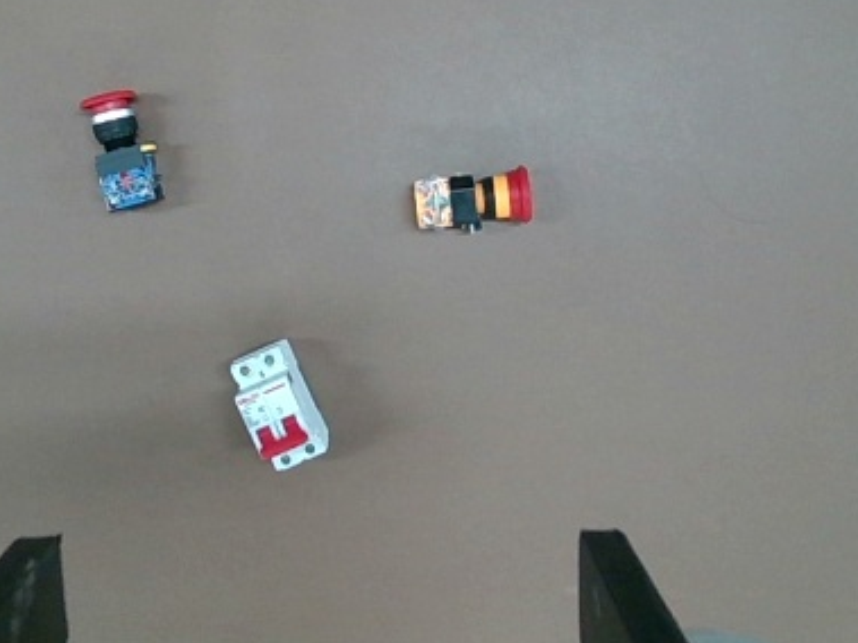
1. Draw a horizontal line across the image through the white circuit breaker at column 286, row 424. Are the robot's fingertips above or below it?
below
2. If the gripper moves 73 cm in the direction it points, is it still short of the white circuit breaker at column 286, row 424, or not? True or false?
false
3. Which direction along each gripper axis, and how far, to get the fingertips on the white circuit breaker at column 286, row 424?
left: 4.3 cm, then down: 10.6 cm, then forward: 37.5 cm
